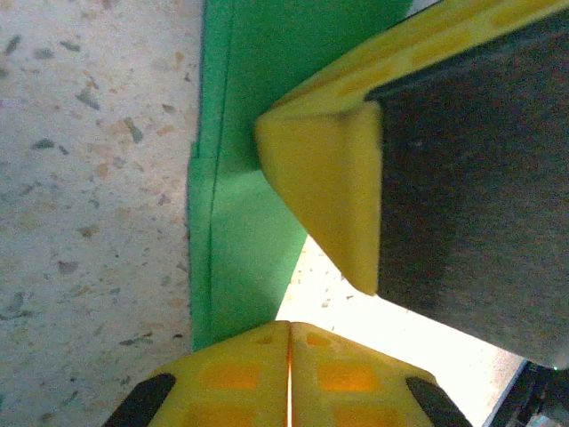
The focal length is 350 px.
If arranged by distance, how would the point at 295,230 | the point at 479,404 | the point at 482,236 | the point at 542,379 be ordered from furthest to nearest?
the point at 542,379, the point at 479,404, the point at 295,230, the point at 482,236

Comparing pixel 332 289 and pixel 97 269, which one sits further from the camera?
pixel 332 289

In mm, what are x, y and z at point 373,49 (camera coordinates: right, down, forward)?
(19, -34, 72)

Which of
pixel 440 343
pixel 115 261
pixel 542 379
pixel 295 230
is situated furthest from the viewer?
pixel 542 379

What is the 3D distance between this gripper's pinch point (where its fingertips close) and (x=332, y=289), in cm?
2.7

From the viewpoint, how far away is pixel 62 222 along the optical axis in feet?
0.197

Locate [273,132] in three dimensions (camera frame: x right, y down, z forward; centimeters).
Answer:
(-0.2, -1.6, 6.8)

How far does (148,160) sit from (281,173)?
2.6cm

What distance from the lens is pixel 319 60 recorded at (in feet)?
0.278

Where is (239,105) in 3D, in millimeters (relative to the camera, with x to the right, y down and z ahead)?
(-10, -23, 75)

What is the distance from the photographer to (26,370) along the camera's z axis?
0.062m

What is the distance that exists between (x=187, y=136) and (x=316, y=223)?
0.032 m

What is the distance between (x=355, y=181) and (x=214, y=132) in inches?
1.39

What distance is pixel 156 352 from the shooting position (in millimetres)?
77

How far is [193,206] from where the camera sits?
7.4 centimetres

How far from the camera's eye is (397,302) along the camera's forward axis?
61 mm

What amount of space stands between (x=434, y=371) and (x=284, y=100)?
0.586ft

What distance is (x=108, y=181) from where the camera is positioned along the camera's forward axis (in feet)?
0.207

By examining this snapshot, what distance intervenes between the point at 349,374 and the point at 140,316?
0.046 metres

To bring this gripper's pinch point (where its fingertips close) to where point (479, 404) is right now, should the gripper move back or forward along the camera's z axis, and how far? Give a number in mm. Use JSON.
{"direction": "forward", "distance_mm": 173}

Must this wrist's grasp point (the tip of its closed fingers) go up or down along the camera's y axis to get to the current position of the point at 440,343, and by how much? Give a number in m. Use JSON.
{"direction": "down", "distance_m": 0.036}

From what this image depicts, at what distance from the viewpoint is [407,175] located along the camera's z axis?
47mm

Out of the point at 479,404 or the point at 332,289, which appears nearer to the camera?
the point at 332,289

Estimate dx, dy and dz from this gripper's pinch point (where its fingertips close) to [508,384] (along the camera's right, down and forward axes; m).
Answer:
(0.206, 0.125, 0.224)

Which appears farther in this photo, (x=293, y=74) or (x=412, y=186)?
(x=293, y=74)

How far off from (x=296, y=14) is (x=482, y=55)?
0.172ft

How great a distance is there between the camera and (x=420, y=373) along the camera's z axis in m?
0.065
